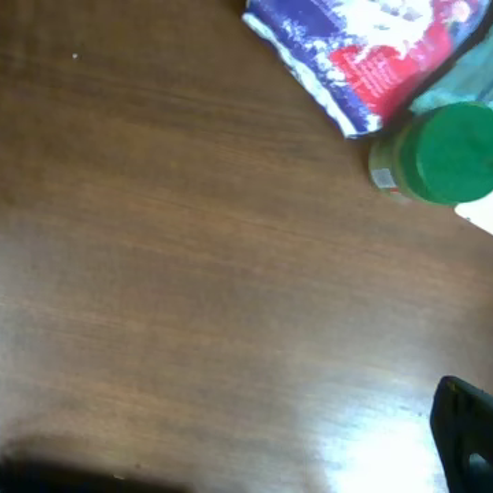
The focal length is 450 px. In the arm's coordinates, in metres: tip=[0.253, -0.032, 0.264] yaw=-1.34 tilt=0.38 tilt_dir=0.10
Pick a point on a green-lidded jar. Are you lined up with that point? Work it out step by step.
Green-lidded jar: at (449, 155)
Spot straight below the gripper: (196, 262)
Gap right in the picture ≈ 0.162 m
Gap up in the picture ≈ 0.080 m
Picture right, in the arm's axes = (cos(yaw), sin(yaw)) = (cos(-1.34), sin(-1.34)) = (0.229, -0.973)
Picture up, in the arm's axes = (-sin(yaw), cos(yaw)) = (0.973, 0.229)
Move = gap right * picture right + gap up * picture up = 0.162 * (0.229, -0.973) + 0.080 * (0.973, 0.229) = (0.115, -0.139) m
New position = tip + move = (0.253, -0.032) + (0.115, -0.139) = (0.368, -0.171) m
Distance to move = sqrt(0.115^2 + (-0.139)^2) = 0.180 m
Lined up (within 0.02 m)? 0.180 >= 0.02, so no
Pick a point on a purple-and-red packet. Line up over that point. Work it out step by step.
Purple-and-red packet: at (371, 49)
Spot straight below the gripper: (196, 262)
Gap right in the picture ≈ 0.115 m
Gap up in the picture ≈ 0.152 m
Picture right, in the arm's axes = (cos(yaw), sin(yaw)) = (cos(-1.34), sin(-1.34)) = (0.229, -0.973)
Picture up, in the arm's axes = (-sin(yaw), cos(yaw)) = (0.973, 0.229)
Move = gap right * picture right + gap up * picture up = 0.115 * (0.229, -0.973) + 0.152 * (0.973, 0.229) = (0.174, -0.077) m
New position = tip + move = (0.253, -0.032) + (0.174, -0.077) = (0.427, -0.109) m
Distance to move = sqrt(0.174^2 + (-0.077)^2) = 0.190 m
Already lined up (within 0.02 m)? 0.190 >= 0.02, so no
